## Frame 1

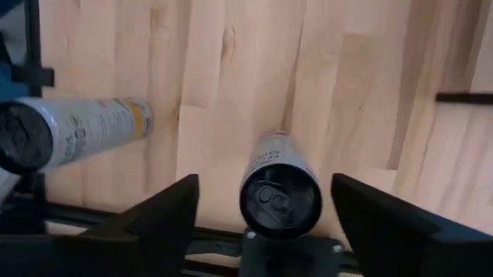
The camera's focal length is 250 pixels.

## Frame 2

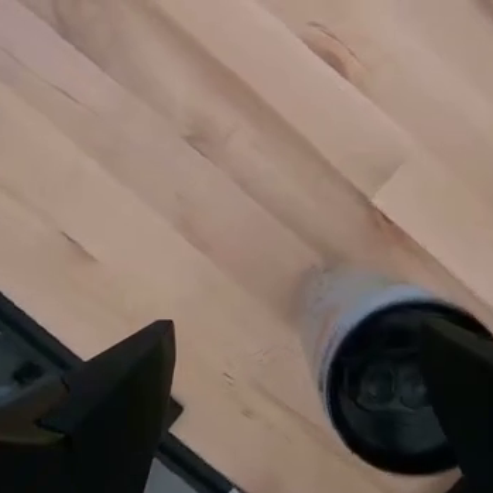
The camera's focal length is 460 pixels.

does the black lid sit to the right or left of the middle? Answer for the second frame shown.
Right.
